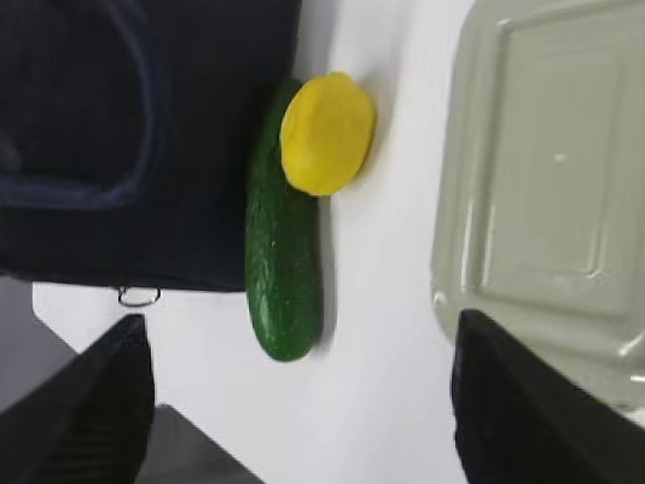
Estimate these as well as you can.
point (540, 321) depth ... 21 cm.
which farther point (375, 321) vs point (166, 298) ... Point (166, 298).
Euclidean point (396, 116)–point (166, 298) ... 30 cm.
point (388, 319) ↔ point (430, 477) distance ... 8 cm.
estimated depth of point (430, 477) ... 31 cm.
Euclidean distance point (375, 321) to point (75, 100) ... 20 cm.
